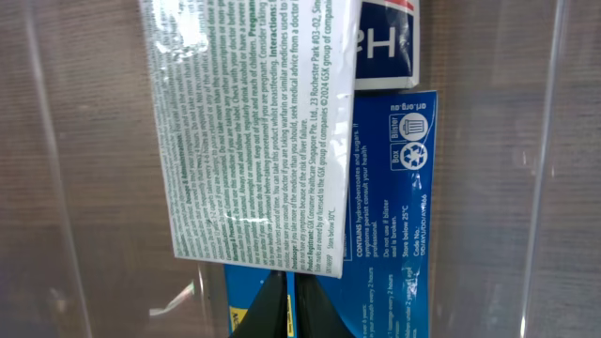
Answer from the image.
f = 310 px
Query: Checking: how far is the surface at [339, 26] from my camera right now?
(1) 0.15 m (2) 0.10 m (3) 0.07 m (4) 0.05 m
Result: 3
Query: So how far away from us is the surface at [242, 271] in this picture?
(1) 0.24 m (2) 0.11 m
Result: 2
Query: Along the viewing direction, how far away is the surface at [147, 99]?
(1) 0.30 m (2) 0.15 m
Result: 2
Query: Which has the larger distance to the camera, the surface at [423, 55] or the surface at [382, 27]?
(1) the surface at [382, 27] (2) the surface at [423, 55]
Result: 2
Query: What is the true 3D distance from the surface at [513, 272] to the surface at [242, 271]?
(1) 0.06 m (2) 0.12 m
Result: 2
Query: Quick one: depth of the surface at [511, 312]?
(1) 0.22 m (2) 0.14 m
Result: 2
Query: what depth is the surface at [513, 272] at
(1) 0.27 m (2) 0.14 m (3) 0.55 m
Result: 2
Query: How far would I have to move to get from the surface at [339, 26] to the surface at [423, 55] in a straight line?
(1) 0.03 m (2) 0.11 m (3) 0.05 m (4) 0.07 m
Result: 4
